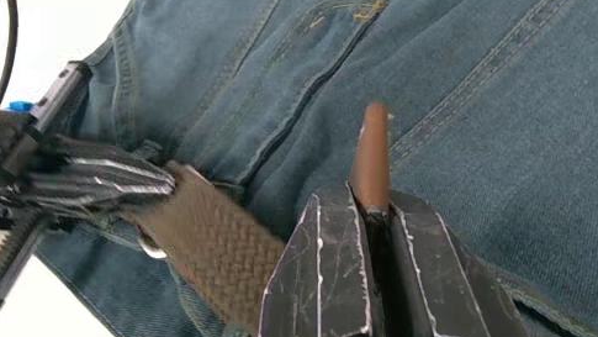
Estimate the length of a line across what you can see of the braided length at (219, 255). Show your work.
Physical span ~ 3.3 cm
Endpoints: (189, 282), (257, 222)
Span in pixels = sqrt((257 - 189)**2 + (282 - 222)**2) = 91 px
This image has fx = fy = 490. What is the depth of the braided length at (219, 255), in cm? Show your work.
Depth = focal length * physical span / span in pixels = 490 * 3.3 / 91 = 17.8 cm
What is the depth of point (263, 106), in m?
0.260
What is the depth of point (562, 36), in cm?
20.8
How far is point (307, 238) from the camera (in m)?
0.075
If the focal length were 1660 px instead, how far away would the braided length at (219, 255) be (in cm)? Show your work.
Depth = focal length * physical span / span in pixels = 1660 * 3.3 / 91 = 60.2 cm
